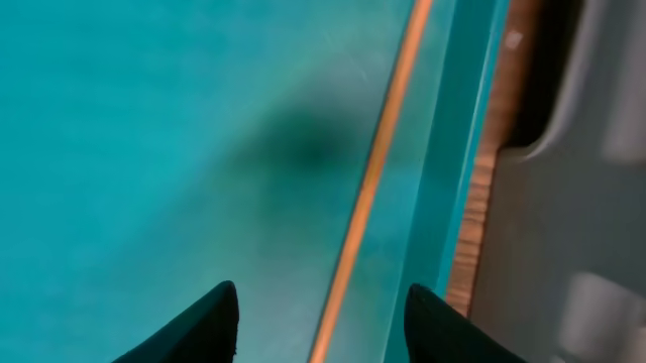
How far does the camera sit from the point at (336, 291)?
Approximately 15.5 cm.
How much greater is the camera distance to the point at (156, 160) than to the point at (213, 312)?
It's 7.6 cm deeper.
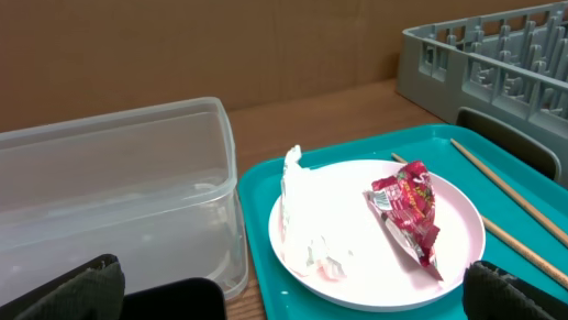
How far does the camera sit from the brown cardboard wall @ (163, 25)?
Approximately 52.8 cm.
How much greater is the camera distance to the point at (452, 133) than to the point at (146, 275)?
It's 19.4 cm deeper.
